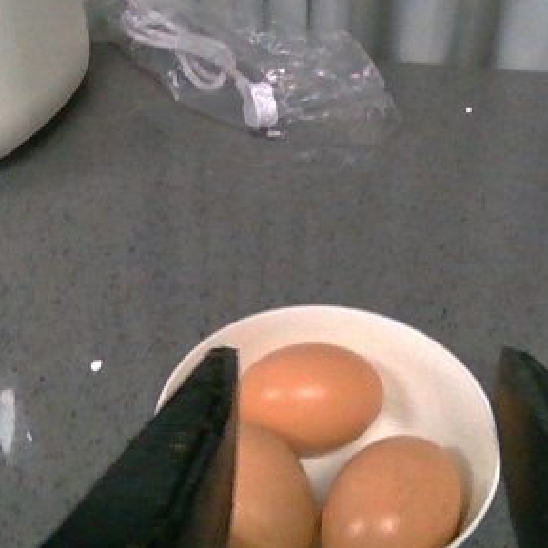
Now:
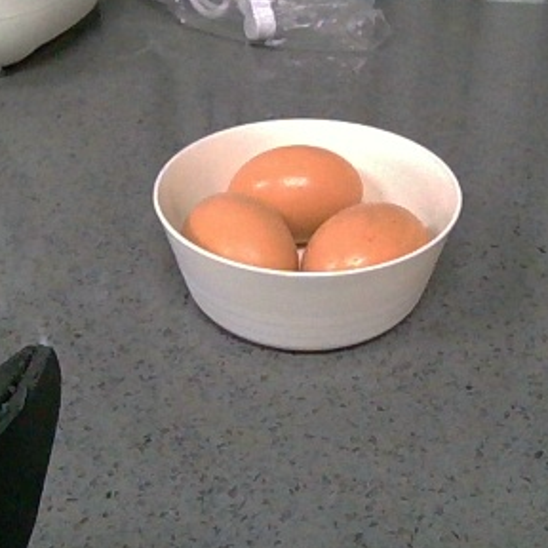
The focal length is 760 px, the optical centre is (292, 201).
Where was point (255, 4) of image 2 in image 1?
[256, 92]
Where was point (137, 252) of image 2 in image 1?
hidden
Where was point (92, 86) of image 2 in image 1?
[78, 193]
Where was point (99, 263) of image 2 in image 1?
[89, 475]
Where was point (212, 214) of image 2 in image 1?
hidden
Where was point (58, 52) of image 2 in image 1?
[40, 140]
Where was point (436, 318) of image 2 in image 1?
out of view
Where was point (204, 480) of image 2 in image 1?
out of view
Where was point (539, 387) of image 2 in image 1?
out of view
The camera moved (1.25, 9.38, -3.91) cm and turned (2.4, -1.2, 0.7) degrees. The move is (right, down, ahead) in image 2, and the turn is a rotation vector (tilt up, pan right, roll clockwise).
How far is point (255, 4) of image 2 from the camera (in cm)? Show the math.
Match in image 1: (256, 92)
Lens distortion: small
Without the rotation = (256, 92) rotated by (-2.4, 1.2, -0.7) degrees = (271, 125)
Shift in y = 125 - 4 = 121 px
Pixels from centre = 125 - 201 = -76 px
Depth = (focal length * move down - pixels from centre * move ahead) / shift = (760 * 9.38 - (-76) * (-3.91)) / 121 = (7128.8 - 297.16) / 121 = 6831.64 / 121 = 56.5 cm
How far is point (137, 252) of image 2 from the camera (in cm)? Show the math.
Match in image 1: hidden, so can't triangulate
Estimated depth ≈ 34.1 cm
